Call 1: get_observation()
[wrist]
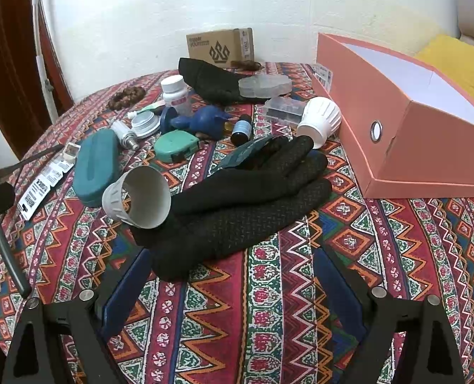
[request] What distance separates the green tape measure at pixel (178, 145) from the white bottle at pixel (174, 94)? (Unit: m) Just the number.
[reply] 0.099
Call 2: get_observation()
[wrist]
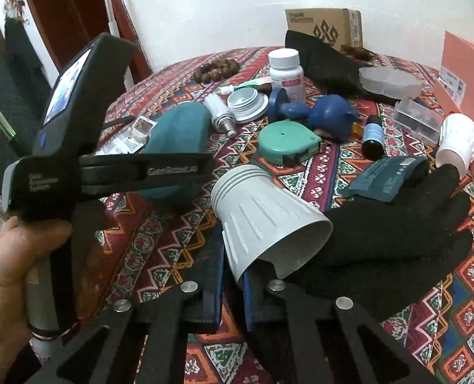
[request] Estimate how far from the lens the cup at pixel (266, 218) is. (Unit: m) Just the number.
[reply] 0.087
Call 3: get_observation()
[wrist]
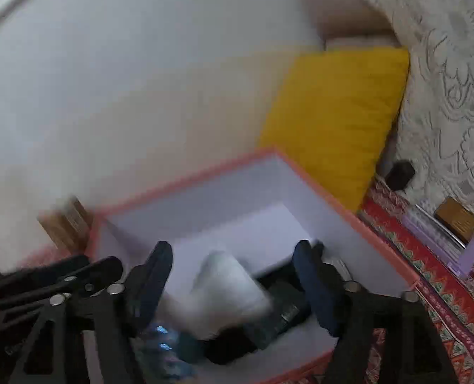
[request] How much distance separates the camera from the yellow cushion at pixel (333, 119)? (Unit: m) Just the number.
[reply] 0.403
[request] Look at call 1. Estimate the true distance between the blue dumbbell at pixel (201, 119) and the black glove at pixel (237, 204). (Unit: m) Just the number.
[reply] 0.144
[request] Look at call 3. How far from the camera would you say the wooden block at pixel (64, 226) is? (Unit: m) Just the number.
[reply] 0.443
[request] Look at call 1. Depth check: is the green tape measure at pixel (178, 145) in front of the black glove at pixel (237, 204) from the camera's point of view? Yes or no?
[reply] No
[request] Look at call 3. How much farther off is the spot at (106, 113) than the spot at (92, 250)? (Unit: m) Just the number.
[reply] 0.225
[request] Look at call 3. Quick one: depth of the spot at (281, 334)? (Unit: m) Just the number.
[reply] 0.225
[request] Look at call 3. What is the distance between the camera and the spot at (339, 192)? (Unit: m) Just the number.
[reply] 0.395
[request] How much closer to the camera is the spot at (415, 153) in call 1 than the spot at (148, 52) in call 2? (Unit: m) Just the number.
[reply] 0.588
